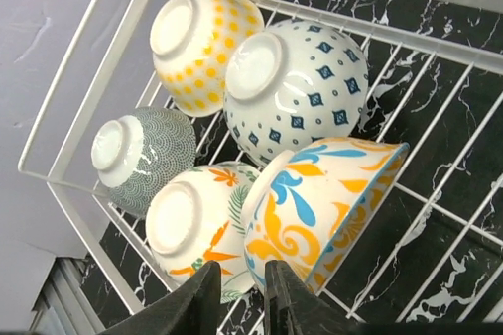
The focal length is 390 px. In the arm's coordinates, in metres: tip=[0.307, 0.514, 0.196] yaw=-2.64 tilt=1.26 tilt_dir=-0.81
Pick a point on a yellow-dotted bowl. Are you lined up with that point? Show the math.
Yellow-dotted bowl: pixel (203, 37)
Spot straight below the gripper: (394, 300)
Offset right in the picture ≈ -0.102 m
Offset up in the picture ≈ 0.212 m
Picture right, in the arm's axes = (cos(yaw), sin(yaw)) = (cos(-2.64), sin(-2.64)) = (-0.877, -0.481)
Picture up, in the arm's axes = (-sin(yaw), cos(yaw)) = (0.481, -0.877)
Move = offset right · picture right + offset up · picture up = -0.102 · (-0.877, -0.481) + 0.212 · (0.481, -0.877) = (0.191, -0.137) m
Goal = tip + move = (0.307, 0.514) + (0.191, -0.137) = (0.498, 0.377) m
Length of the move = √(0.191² + (-0.137)²) = 0.235 m
Lined up (within 0.02 m)? 0.235 ≥ 0.02, so no
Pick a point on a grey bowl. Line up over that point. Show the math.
Grey bowl: pixel (144, 156)
Spot straight below the gripper: (394, 300)
Offset right in the picture ≈ -0.181 m
Offset up in the picture ≈ 0.132 m
Picture right, in the arm's axes = (cos(yaw), sin(yaw)) = (cos(-2.64), sin(-2.64)) = (-0.877, -0.481)
Picture up, in the arm's axes = (-sin(yaw), cos(yaw)) = (0.481, -0.877)
Move = offset right · picture right + offset up · picture up = -0.181 · (-0.877, -0.481) + 0.132 · (0.481, -0.877) = (0.222, -0.029) m
Goal = tip + move = (0.307, 0.514) + (0.222, -0.029) = (0.529, 0.485) m
Length of the move = √(0.222² + (-0.029)²) = 0.224 m
Lined up before moving (within 0.02 m)? 0.224 ≥ 0.02, so no
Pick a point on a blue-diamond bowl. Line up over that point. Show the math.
Blue-diamond bowl: pixel (293, 76)
Spot straight below the gripper: (394, 300)
Offset right in the picture ≈ -0.018 m
Offset up in the picture ≈ 0.135 m
Picture right, in the arm's axes = (cos(yaw), sin(yaw)) = (cos(-2.64), sin(-2.64)) = (-0.877, -0.481)
Picture up, in the arm's axes = (-sin(yaw), cos(yaw)) = (0.481, -0.877)
Move = offset right · picture right + offset up · picture up = -0.018 · (-0.877, -0.481) + 0.135 · (0.481, -0.877) = (0.081, -0.110) m
Goal = tip + move = (0.307, 0.514) + (0.081, -0.110) = (0.388, 0.404) m
Length of the move = √(0.081² + (-0.110)²) = 0.137 m
Lined up before moving (within 0.02 m)? 0.137 ≥ 0.02, so no
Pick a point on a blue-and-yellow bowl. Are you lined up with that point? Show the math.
Blue-and-yellow bowl: pixel (317, 210)
Spot straight below the gripper: (394, 300)
Offset right in the picture ≈ 0.018 m (measured parallel to the ground, though from here the point appears left of the landing spot)
Offset up in the picture ≈ 0.027 m
Picture right, in the arm's axes = (cos(yaw), sin(yaw)) = (cos(-2.64), sin(-2.64)) = (-0.877, -0.481)
Picture up, in the arm's axes = (-sin(yaw), cos(yaw)) = (0.481, -0.877)
Move = offset right · picture right + offset up · picture up = 0.018 · (-0.877, -0.481) + 0.027 · (0.481, -0.877) = (-0.003, -0.032) m
Goal = tip + move = (0.307, 0.514) + (-0.003, -0.032) = (0.304, 0.482) m
Length of the move = √((-0.003)² + (-0.032)²) = 0.032 m
Lined up (within 0.02 m)? 0.032 ≥ 0.02, so no
